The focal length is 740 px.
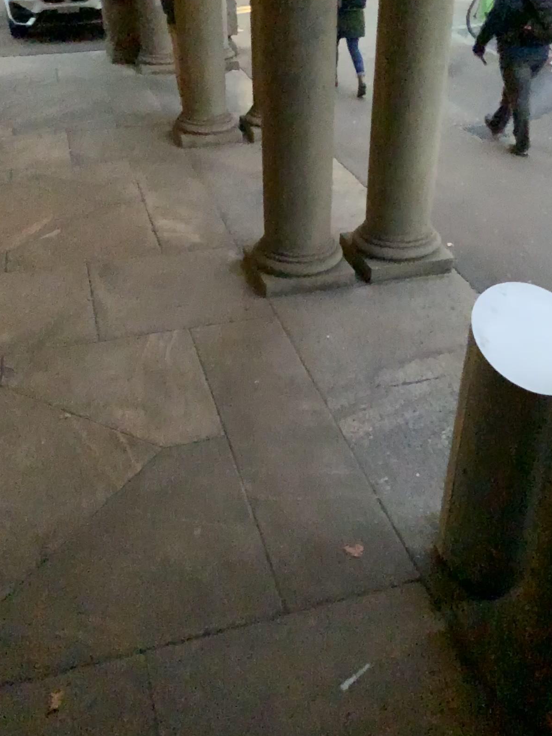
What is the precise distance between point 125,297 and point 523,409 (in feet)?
9.23

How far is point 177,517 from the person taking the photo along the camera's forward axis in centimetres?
295

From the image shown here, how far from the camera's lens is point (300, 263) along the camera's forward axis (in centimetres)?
443

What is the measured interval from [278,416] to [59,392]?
1.09 meters

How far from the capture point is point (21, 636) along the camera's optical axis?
2.50 metres

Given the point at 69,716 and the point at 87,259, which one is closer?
the point at 69,716

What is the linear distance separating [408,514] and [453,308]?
1.73 meters

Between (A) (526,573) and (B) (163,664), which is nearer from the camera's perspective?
(A) (526,573)

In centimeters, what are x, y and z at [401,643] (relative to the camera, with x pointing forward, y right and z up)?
(247, 41, -91)

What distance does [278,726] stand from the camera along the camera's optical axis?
7.35ft

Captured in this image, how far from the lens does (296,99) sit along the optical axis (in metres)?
3.89

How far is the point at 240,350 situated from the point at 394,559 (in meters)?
1.56

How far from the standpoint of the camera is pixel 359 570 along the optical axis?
2729mm

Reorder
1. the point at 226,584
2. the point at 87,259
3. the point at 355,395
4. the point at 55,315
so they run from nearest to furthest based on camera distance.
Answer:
the point at 226,584, the point at 355,395, the point at 55,315, the point at 87,259

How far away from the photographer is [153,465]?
3203 millimetres

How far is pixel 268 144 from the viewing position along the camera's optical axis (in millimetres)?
4132

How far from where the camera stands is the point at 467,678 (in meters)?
2.35

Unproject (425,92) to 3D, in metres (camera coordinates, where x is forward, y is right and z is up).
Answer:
(4.05, 0.84, 1.55)

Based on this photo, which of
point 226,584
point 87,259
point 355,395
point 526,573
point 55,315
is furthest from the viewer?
point 87,259

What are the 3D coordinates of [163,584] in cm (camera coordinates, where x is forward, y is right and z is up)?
(268, -40, -77)

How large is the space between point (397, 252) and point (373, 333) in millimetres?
768

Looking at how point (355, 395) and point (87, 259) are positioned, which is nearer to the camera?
point (355, 395)

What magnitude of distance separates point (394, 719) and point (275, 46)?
10.5 ft
